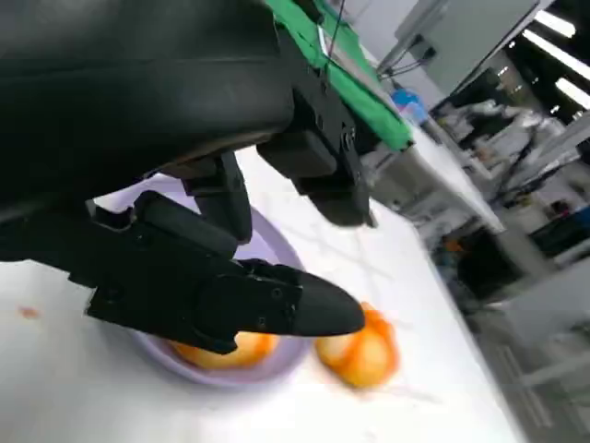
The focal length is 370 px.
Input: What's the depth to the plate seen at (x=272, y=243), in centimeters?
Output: about 38.7 centimeters
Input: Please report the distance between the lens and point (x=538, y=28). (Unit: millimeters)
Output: about 3943 millimeters
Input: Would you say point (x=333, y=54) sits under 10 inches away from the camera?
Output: no
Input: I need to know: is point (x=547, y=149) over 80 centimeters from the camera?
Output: yes
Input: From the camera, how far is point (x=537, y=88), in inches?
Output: about 158.8 inches
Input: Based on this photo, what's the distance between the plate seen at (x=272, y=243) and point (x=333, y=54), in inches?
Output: about 26.9 inches
